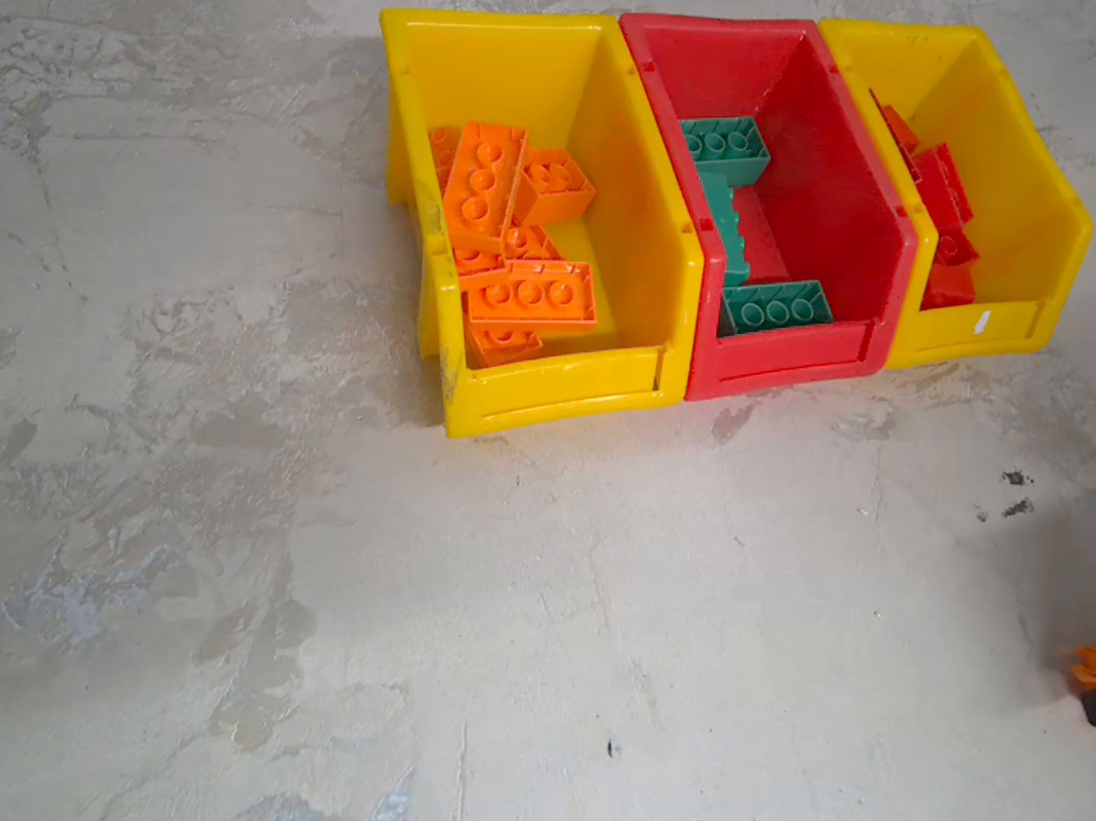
(1) If I nudge the small orange studded plastic brick at (487, 147) away from the green brick at (727, 147), which way does it travel in the photo, left or right?
Solution: left
(2) If I crop a thin strip at a time from the right side, which of the green brick at (727, 147) or the small orange studded plastic brick at (487, 147) stays in the picture longer?
Solution: the small orange studded plastic brick
